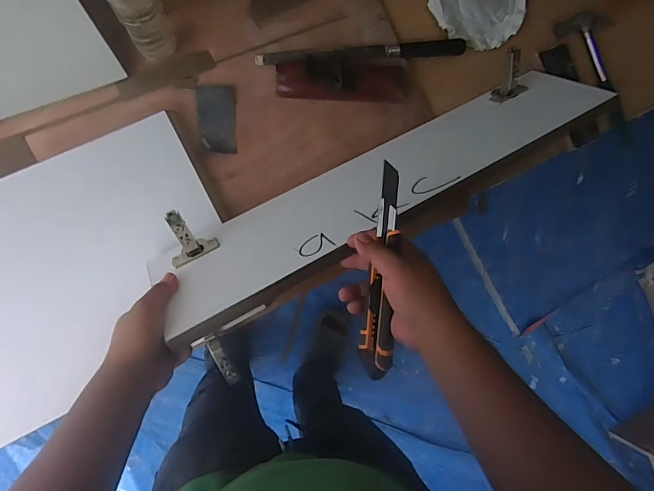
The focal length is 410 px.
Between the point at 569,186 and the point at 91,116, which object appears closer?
the point at 91,116

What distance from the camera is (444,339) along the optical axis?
0.373 metres

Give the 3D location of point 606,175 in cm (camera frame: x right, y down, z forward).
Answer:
(95.1, -23.9, 137.3)

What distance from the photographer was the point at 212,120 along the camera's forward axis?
1.934 feet

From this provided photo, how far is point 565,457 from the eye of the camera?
32.5cm

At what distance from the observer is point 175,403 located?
3.748ft

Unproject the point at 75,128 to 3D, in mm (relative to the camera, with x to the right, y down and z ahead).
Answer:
(-353, -165, 567)

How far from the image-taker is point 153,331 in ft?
1.417

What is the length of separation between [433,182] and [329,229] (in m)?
0.149

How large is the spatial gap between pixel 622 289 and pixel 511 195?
1.766 ft

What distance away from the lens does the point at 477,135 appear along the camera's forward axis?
1.935 ft

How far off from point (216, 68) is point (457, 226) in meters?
0.941

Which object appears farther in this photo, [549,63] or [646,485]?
[646,485]

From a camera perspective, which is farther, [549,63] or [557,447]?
[549,63]

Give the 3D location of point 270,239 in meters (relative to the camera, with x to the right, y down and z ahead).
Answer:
(-0.073, -0.008, 0.529)

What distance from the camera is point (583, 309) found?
4.493 ft

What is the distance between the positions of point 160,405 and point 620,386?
4.759 feet

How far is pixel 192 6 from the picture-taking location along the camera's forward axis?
583mm

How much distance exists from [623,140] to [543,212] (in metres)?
0.360

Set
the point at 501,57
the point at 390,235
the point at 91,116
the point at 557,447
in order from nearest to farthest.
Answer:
1. the point at 557,447
2. the point at 390,235
3. the point at 91,116
4. the point at 501,57

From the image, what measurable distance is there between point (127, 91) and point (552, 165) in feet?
4.143

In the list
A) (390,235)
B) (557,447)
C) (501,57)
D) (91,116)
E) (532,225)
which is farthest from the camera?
(532,225)

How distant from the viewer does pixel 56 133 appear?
563 mm
